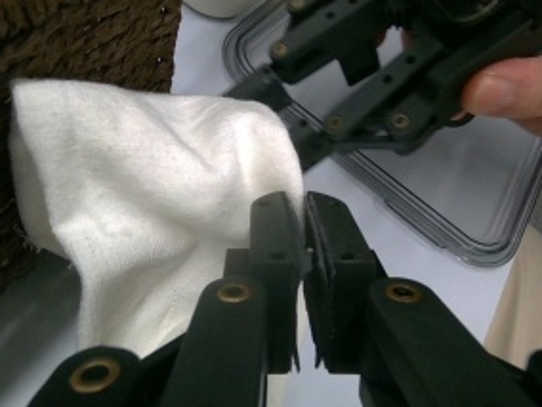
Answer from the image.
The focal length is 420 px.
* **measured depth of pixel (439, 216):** 0.23 meters
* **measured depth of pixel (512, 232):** 0.24 meters
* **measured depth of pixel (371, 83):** 0.15 meters
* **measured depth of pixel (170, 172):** 0.10 meters
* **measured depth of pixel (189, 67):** 0.22 meters
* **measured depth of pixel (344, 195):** 0.22 meters
